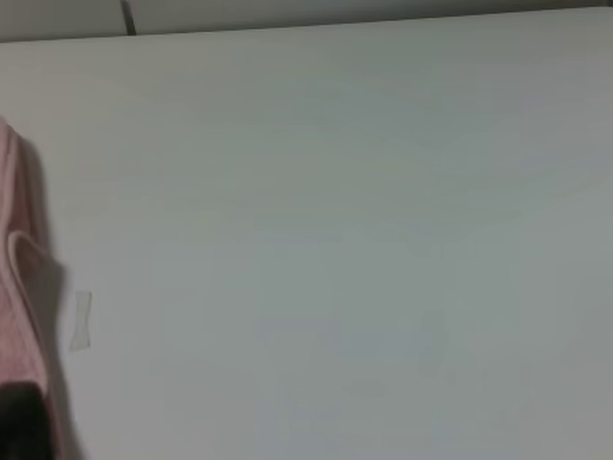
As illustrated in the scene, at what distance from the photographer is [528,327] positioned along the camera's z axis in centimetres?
45.3

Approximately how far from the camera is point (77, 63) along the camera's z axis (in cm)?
65.4

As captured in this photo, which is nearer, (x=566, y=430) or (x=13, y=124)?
(x=566, y=430)

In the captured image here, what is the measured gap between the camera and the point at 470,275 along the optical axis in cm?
48.2

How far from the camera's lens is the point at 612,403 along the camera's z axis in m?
0.417

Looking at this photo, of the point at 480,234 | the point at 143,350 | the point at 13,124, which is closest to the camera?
the point at 143,350

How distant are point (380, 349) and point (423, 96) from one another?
22.8 centimetres

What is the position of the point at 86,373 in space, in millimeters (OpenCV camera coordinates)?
(-114, 75, 449)

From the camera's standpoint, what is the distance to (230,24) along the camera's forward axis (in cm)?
69.8

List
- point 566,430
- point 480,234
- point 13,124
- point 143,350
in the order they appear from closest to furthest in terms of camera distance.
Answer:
1. point 566,430
2. point 143,350
3. point 480,234
4. point 13,124

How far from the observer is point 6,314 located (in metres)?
0.446

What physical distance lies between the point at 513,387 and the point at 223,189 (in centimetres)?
22.3

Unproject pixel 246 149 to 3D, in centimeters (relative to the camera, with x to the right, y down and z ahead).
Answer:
(-4.0, -5.4, 57.2)

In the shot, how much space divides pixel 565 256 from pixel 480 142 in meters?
0.112

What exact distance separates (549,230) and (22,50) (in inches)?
16.69

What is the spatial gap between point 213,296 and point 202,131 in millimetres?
152

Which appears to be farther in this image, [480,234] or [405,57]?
[405,57]

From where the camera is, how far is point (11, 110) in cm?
61.5

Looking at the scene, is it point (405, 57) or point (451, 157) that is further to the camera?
point (405, 57)

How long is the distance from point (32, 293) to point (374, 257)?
0.196 metres

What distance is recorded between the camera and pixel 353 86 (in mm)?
616

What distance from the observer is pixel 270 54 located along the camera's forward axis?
651 mm

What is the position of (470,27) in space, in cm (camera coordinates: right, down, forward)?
(13.0, -16.1, 66.6)
